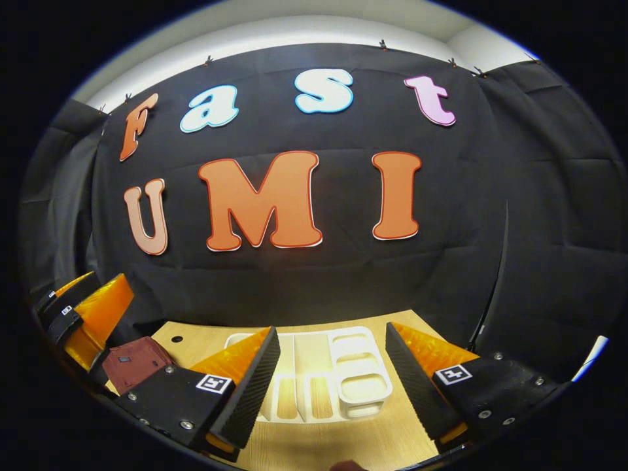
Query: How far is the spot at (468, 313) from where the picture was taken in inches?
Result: 27.9 inches
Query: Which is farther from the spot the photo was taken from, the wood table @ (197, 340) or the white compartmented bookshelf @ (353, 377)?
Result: the wood table
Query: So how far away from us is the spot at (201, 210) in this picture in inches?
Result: 23.4 inches
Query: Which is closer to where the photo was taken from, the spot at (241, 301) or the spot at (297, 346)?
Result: the spot at (297, 346)
